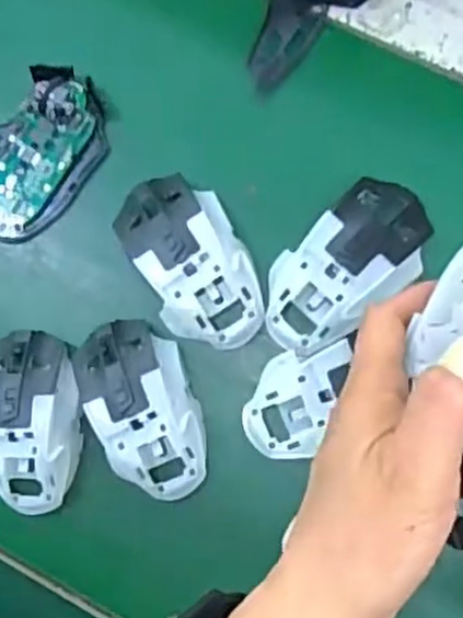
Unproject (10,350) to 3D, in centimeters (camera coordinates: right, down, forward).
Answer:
(-14.4, 2.7, 50.3)

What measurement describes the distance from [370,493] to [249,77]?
0.342 metres

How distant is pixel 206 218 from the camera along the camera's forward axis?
1.579 feet

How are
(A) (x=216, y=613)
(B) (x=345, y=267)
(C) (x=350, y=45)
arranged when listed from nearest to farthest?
(A) (x=216, y=613)
(B) (x=345, y=267)
(C) (x=350, y=45)

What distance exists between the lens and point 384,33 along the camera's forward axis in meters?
0.511

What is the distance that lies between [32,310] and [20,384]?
0.194ft

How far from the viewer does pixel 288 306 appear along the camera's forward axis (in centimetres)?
48.2

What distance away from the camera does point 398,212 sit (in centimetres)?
47.8

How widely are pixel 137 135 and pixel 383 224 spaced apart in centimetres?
17.1

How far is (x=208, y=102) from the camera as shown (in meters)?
0.516

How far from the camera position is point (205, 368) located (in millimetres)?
507

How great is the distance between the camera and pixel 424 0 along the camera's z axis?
0.510m

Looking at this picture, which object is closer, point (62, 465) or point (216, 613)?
point (216, 613)

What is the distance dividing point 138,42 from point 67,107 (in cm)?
6.3

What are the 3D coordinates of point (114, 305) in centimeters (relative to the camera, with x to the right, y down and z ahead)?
(-7.8, -0.2, 52.3)

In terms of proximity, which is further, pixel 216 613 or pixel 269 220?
pixel 269 220

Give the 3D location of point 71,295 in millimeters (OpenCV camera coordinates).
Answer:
(-107, -9, 524)

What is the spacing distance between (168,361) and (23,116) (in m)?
0.188

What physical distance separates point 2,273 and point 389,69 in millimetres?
279

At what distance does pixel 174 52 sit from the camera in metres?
0.519

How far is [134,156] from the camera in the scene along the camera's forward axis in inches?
20.55

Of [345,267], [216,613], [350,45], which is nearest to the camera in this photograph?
[216,613]
